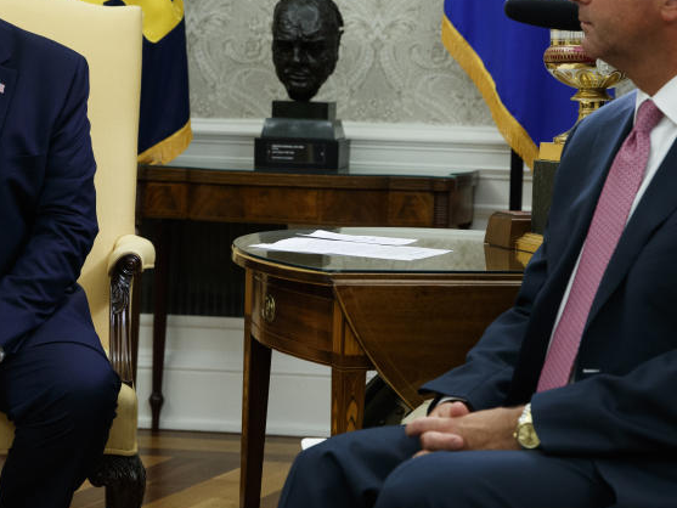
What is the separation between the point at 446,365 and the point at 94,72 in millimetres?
1162

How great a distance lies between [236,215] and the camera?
3.64m

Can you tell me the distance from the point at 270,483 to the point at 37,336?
1.33 meters

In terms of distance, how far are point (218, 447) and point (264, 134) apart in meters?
1.01

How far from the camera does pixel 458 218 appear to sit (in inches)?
146

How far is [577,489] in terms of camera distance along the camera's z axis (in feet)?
5.06

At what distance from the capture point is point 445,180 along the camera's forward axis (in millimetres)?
3562

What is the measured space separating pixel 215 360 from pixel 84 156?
5.90 ft

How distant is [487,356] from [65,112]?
3.58ft

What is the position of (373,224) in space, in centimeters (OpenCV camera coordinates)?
(10, -9, 358)

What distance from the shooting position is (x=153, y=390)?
13.3ft

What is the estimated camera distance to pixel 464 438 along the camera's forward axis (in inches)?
65.4

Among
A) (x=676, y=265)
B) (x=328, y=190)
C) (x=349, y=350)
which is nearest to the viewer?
(x=676, y=265)

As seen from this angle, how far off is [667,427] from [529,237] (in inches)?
34.0

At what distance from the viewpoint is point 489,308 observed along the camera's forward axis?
211 cm

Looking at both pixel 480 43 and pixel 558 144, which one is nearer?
pixel 558 144

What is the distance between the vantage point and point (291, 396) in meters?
4.17

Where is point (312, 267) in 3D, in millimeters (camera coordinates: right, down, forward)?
(-43, 23, 2054)

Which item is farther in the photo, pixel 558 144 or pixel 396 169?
pixel 396 169

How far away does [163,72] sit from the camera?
379cm

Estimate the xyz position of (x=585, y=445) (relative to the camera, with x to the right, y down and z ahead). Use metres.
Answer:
(0.31, 0.24, 1.55)

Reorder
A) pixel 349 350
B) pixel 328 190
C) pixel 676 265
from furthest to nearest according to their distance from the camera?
pixel 328 190 > pixel 349 350 > pixel 676 265

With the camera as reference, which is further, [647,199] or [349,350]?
[349,350]
